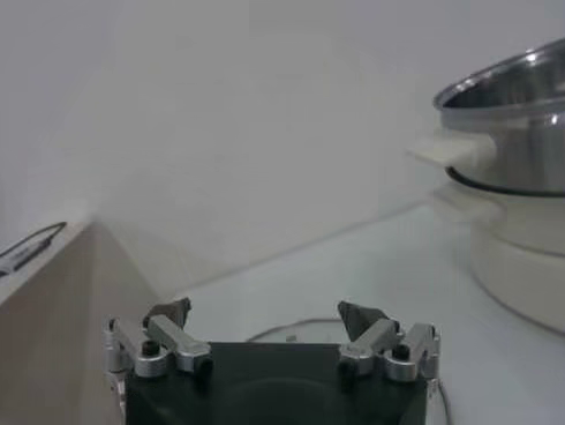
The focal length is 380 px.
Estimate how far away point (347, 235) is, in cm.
68.3
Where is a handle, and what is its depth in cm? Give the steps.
Location: (458, 149)
Edges: (414, 146), (496, 152)
Span in the image = √((496 − 414)² + (152 − 146)²) = 82 px
True span ≈ 7.2 cm
Depth = focal length × true span ÷ span in the image = 380 × 7.2 ÷ 82 = 33.4 cm
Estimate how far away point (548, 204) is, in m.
0.292
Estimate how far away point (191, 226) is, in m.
0.698
